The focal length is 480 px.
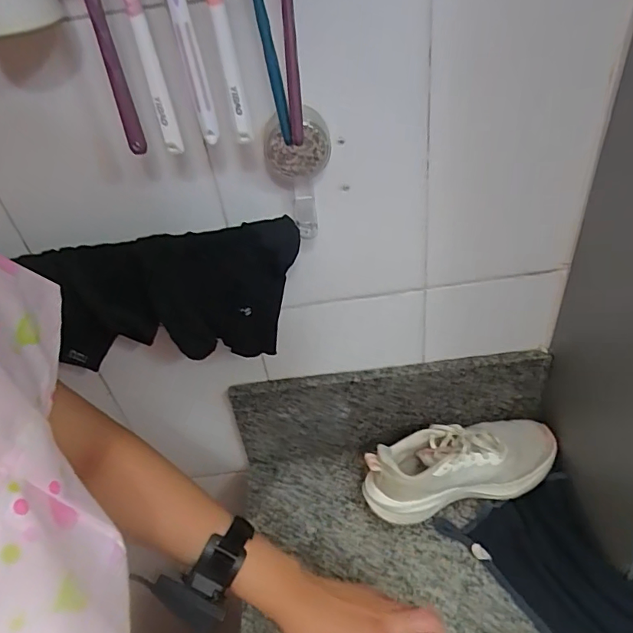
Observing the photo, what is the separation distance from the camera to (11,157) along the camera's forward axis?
1.403ft

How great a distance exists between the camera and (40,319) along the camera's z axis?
0.35m

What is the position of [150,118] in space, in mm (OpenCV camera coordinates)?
(-136, -162, 395)

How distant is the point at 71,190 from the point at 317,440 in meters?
0.43

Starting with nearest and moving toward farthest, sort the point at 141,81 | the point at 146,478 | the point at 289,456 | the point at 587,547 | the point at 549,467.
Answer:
1. the point at 141,81
2. the point at 146,478
3. the point at 587,547
4. the point at 549,467
5. the point at 289,456

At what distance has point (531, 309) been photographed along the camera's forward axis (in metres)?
0.57

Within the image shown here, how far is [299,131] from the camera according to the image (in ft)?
1.16

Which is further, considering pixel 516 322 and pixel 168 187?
pixel 516 322

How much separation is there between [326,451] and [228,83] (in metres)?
0.50

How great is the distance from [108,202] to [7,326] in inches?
7.36

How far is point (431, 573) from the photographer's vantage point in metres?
0.56

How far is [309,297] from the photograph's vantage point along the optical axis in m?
0.54

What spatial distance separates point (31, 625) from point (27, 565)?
26 mm

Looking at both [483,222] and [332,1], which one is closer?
[332,1]

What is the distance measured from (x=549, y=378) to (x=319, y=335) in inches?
11.97

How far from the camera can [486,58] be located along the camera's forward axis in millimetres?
655

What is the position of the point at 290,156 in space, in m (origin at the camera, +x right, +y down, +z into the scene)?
(-0.023, -0.137, 0.414)

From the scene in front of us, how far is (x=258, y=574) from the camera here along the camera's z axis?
1.400 feet

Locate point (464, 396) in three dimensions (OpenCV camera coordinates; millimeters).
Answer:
(195, 105, 636)

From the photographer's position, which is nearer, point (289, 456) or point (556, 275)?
point (556, 275)

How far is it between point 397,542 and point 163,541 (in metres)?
0.30

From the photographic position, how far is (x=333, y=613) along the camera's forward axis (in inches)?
16.83

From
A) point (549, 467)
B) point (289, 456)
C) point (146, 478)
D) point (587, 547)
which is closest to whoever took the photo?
point (146, 478)
